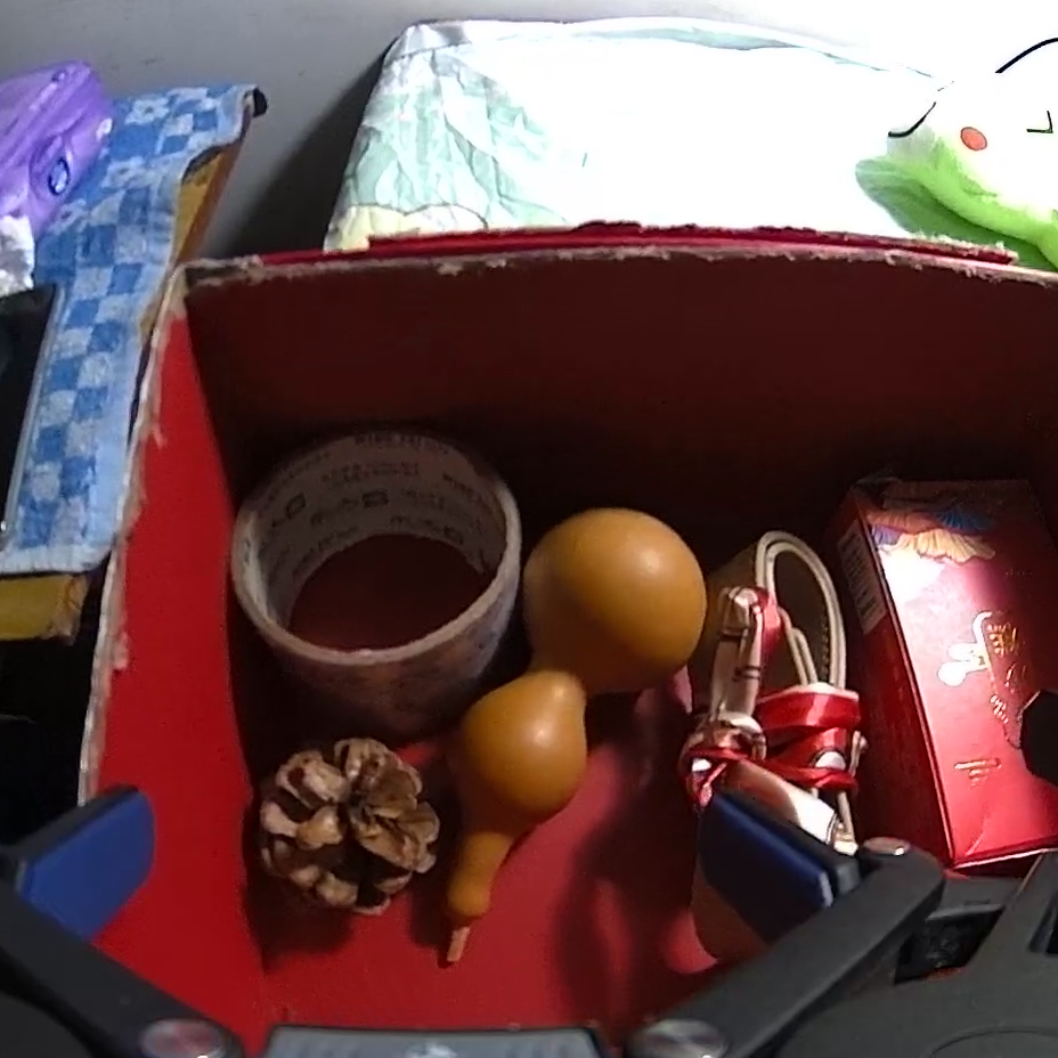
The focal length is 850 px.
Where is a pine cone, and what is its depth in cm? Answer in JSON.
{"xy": [348, 823], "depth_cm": 22.1}
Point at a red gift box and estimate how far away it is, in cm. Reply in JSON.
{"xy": [971, 652], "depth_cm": 22.5}
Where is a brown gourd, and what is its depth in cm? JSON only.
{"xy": [572, 652], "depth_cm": 23.8}
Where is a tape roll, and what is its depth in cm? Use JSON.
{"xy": [376, 578], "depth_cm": 29.6}
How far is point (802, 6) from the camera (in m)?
0.468
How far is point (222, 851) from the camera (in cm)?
21.0
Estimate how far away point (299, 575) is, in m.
0.292
